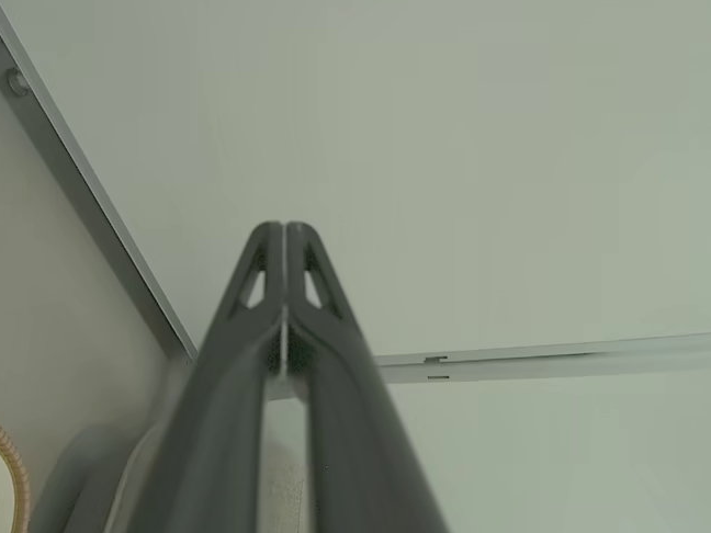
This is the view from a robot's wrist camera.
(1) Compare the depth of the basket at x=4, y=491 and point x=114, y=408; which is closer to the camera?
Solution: The closer one is the basket at x=4, y=491.
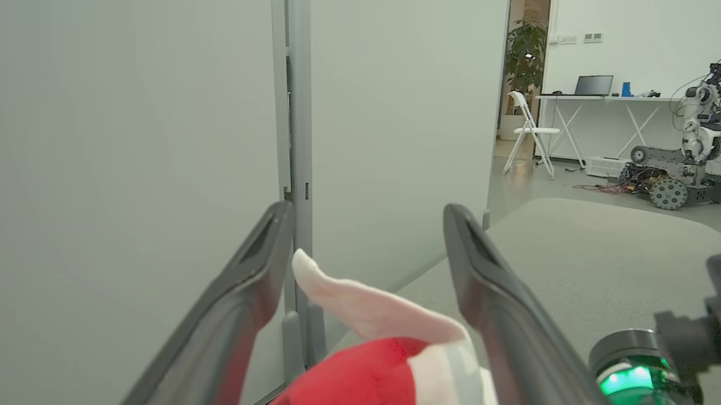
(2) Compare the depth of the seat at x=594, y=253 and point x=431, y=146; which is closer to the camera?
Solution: The closer one is the seat at x=594, y=253.
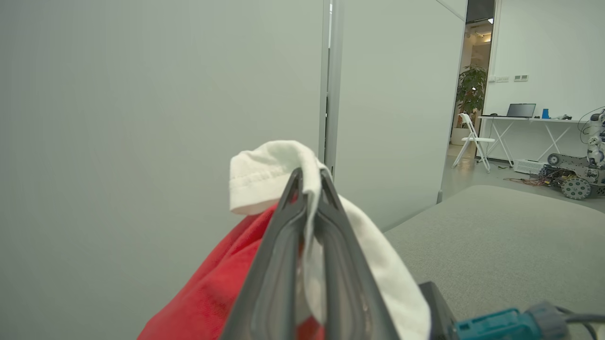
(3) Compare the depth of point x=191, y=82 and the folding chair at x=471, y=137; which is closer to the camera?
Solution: The closer one is point x=191, y=82.
